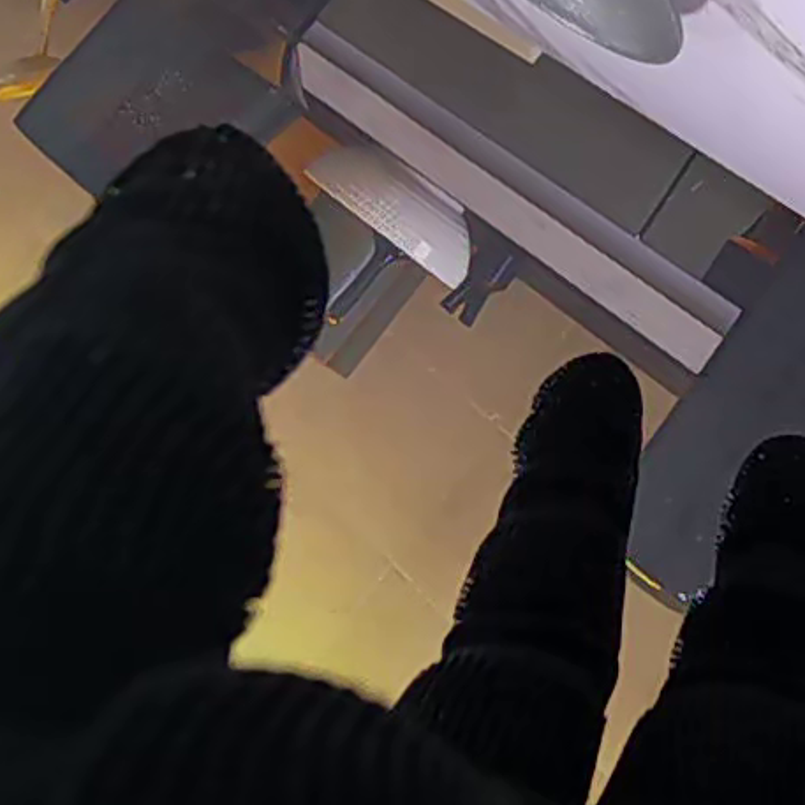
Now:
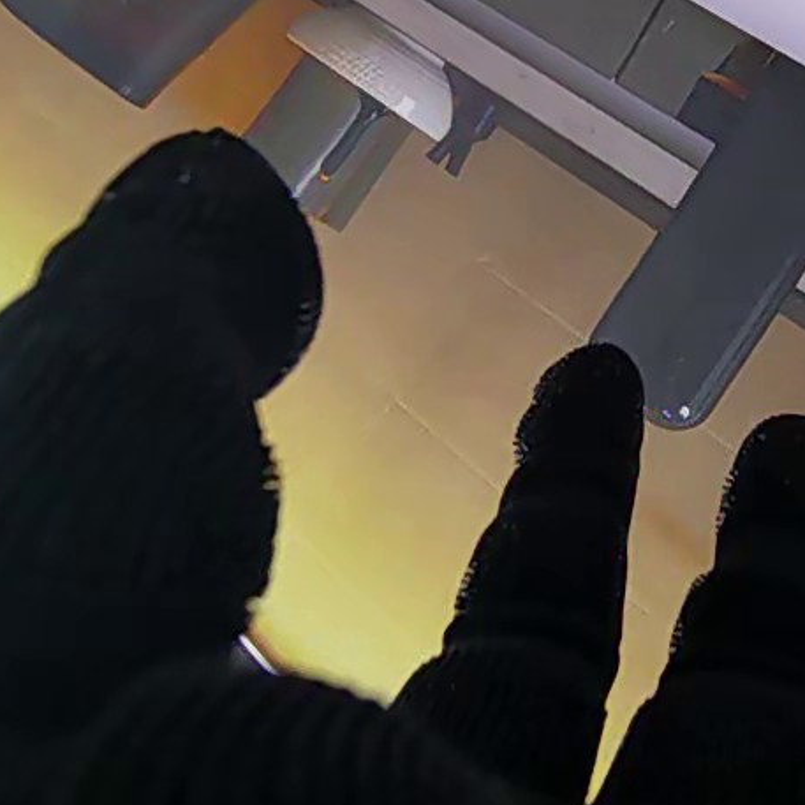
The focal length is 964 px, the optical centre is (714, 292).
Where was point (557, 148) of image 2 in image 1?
[576, 305]
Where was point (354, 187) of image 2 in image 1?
[363, 333]
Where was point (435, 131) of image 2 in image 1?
[451, 278]
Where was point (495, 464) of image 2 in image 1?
hidden
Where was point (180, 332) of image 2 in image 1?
on the gripper
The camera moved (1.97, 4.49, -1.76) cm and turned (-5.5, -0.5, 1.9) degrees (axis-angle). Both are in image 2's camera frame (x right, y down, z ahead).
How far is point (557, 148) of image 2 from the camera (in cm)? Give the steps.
In image 1: (576, 305)
Lens distortion: small
Corrected for the turn = (576, 305) rotated by (5.5, 0.5, -1.9) degrees = (583, 217)
Shift in y = 217 − 148 = 69 px
Pixels from centre = 217 − 292 = -75 px
Depth = (focal length × move down − pixels from centre × move ahead) ÷ shift = (964 × 4.49 − (-75) × (-1.76)) ÷ 69 = (4328.36 − 132) ÷ 69 = 4196.36 ÷ 69 = 60.8 cm
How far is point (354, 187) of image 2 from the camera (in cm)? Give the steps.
In image 1: (363, 333)
Lens distortion: small
Corrected for the turn = (363, 333) rotated by (5.5, 0.5, -1.9) degrees = (373, 252)
Shift in y = 252 − 187 = 65 px
Pixels from centre = 252 − 292 = -40 px
Depth = (focal length × move down − pixels from centre × move ahead) ÷ shift = (964 × 4.49 − (-40) × (-1.76)) ÷ 65 = (4328.36 − 70.4) ÷ 65 = 4257.96 ÷ 65 = 65.5 cm
